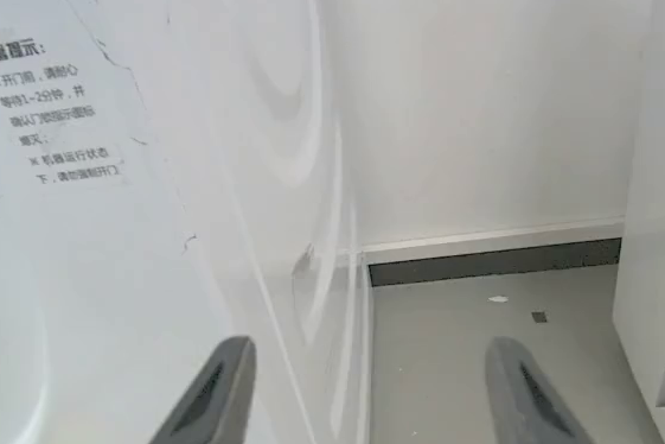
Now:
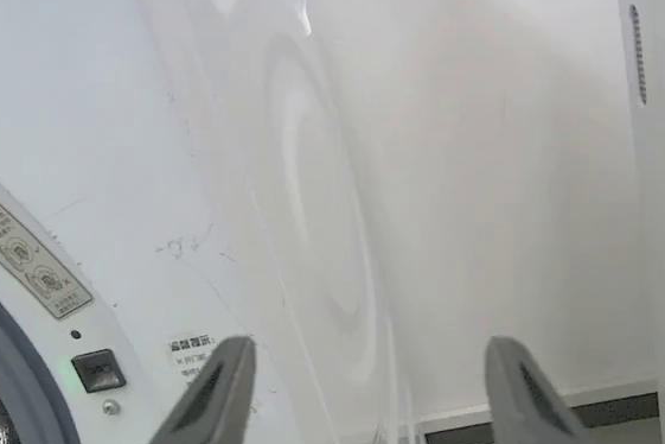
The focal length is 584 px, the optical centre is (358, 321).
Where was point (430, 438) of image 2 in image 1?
[374, 269]
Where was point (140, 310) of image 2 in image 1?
out of view
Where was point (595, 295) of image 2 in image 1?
[574, 121]
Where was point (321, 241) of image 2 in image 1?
out of view
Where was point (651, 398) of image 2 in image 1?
[613, 243]
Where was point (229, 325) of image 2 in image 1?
[66, 27]
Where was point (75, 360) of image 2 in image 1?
out of view
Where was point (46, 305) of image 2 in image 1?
out of view
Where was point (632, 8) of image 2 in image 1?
out of view
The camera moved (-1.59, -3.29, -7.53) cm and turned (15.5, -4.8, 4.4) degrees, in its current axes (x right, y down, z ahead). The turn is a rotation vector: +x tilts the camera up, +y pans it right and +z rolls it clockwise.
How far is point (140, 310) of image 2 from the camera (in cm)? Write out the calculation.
Same point in image 1: out of view, so can't triangulate
Depth by eye ≈ 26.7 cm
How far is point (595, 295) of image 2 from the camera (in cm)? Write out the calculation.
Same point in image 1: (574, 121)
Lens distortion: small
With the camera's turn undone = (574, 121) rotated by (-15.5, 4.8, -4.4) degrees = (608, 265)
Shift in y = 265 - 295 = -30 px
Pixels from centre = 265 - 321 = -56 px
Depth = (focal length × move down - pixels from centre × move ahead) / shift = (584 × (-3.29) - (-56) × (-7.53)) / (-30) = (-1921.36 - 421.68) / (-30) = -2343.04 / (-30) = 78.1 cm
